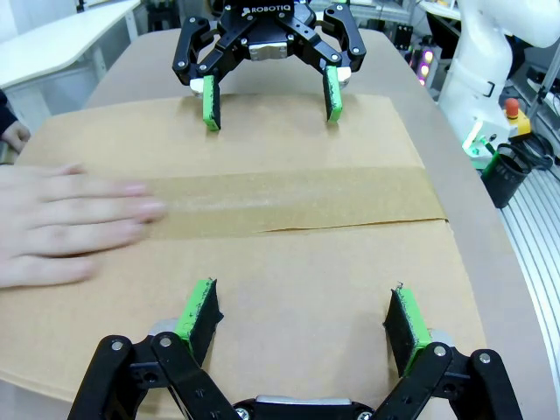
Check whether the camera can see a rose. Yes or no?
no

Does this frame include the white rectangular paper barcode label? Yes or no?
no

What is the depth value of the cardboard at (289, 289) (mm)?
approximately 150 millimeters

